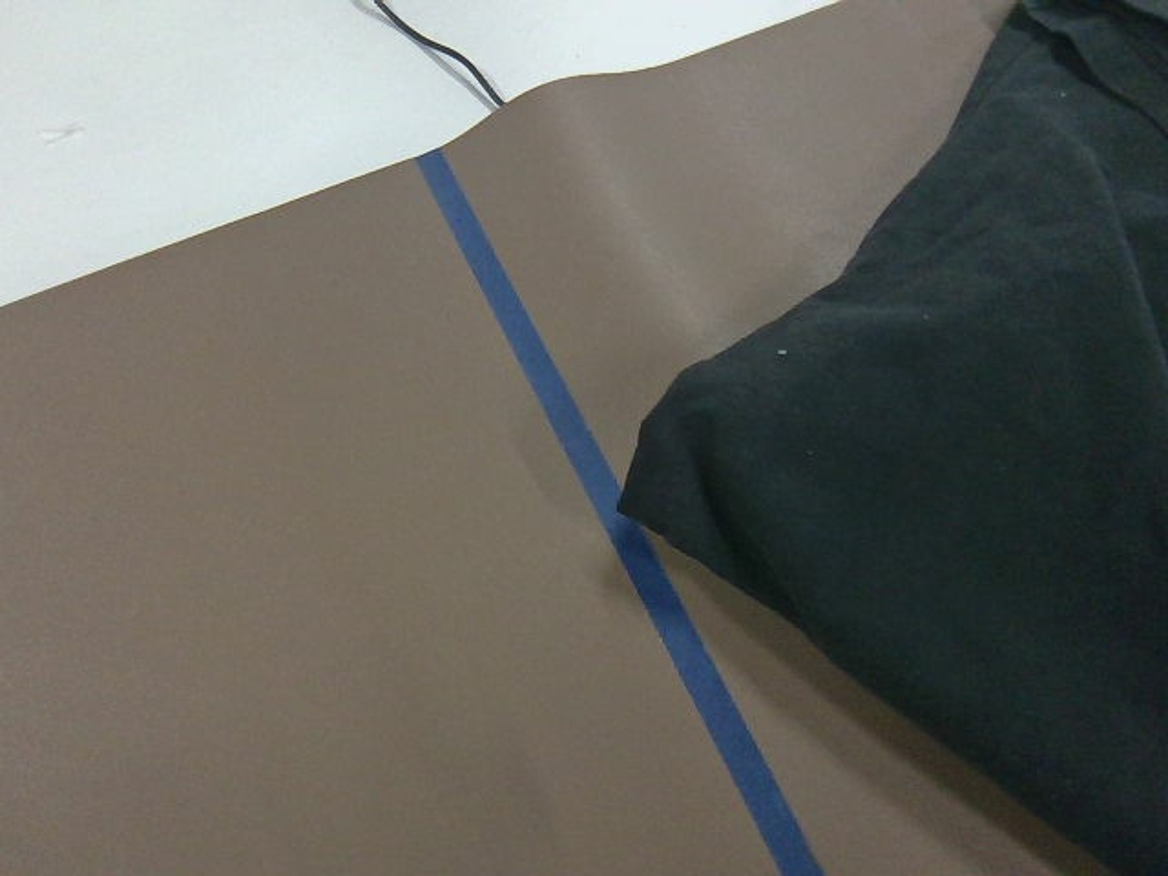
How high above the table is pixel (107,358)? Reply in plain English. Its height is 0.0 cm.
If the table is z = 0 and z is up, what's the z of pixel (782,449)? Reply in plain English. Its height is 2.9 cm.
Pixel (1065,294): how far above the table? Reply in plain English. It's 2.6 cm up.
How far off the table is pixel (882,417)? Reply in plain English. Its height is 2.6 cm.
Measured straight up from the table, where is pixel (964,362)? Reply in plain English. It's 2.5 cm up.
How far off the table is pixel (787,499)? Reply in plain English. It's 2.6 cm up.
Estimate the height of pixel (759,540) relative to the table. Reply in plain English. Its height is 2.2 cm.
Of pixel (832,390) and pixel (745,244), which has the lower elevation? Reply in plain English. Pixel (745,244) is lower.
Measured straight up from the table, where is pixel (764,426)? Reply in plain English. Its height is 3.2 cm.
